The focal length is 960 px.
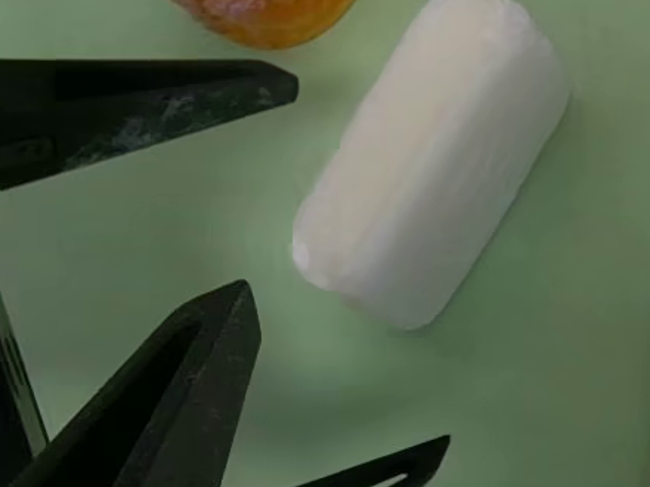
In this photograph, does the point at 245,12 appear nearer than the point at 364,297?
No

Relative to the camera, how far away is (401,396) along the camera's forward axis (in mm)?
286

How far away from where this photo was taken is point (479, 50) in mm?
234

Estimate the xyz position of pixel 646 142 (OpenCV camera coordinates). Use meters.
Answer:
(0.092, -0.030, 0.269)

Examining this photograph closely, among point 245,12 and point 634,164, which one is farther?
point 245,12

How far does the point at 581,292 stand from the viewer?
0.268 metres

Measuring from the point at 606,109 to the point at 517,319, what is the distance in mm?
67

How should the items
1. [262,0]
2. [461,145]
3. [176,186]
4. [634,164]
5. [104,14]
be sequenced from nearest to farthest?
[461,145]
[634,164]
[262,0]
[176,186]
[104,14]

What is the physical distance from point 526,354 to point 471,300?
24 millimetres

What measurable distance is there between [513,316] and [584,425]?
0.126 ft

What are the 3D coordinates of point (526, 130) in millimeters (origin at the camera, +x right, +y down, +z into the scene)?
(56, -31, 263)

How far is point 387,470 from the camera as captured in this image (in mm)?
210

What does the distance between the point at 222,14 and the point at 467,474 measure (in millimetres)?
157

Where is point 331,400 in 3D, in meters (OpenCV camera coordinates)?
(0.003, 0.048, 0.296)

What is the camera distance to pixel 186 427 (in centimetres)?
9.8

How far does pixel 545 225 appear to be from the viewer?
278 millimetres

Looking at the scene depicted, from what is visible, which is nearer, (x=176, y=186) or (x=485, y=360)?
(x=485, y=360)

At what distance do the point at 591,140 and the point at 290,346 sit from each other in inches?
4.42

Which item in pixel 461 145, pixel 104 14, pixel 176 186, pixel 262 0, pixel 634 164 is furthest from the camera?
pixel 104 14

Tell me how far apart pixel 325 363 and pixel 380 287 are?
2.51 inches

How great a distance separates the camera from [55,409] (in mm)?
344

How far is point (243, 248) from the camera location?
0.324 meters

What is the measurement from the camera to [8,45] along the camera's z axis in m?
0.393
